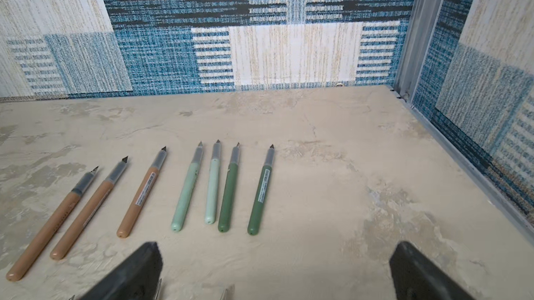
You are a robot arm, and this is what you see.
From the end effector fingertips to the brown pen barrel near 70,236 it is 9.2 inches.
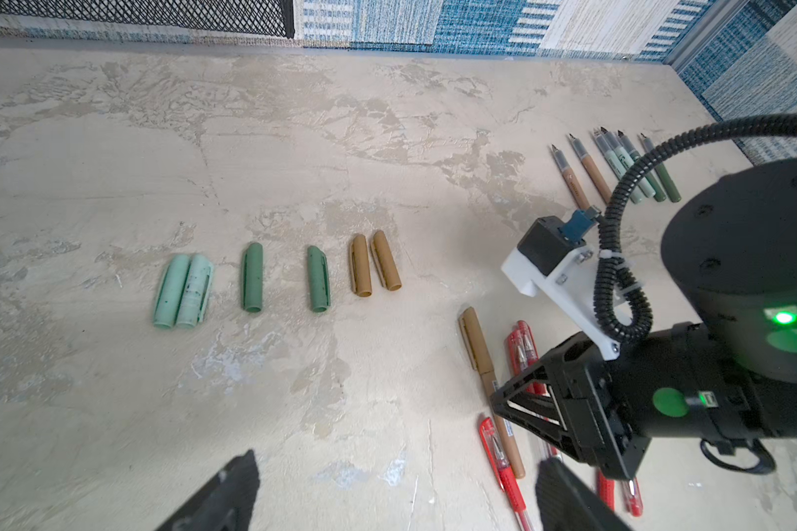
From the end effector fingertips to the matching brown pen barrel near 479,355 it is 8.7 inches.
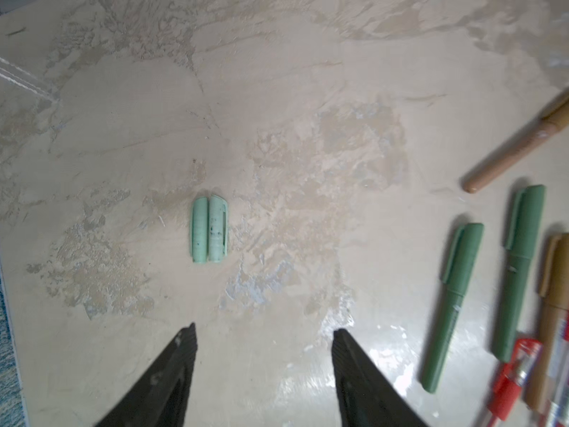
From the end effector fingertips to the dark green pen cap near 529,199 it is 9.7 inches.
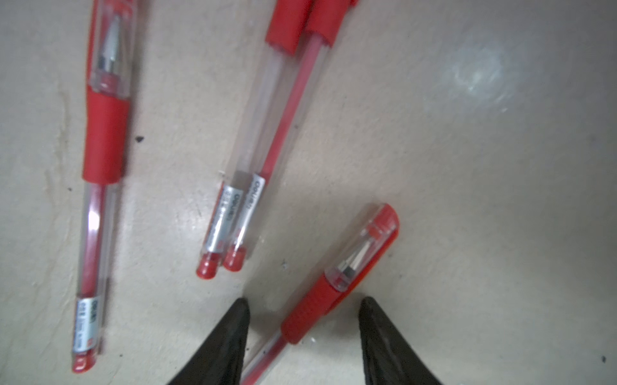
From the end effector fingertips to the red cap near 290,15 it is 4.1 inches.
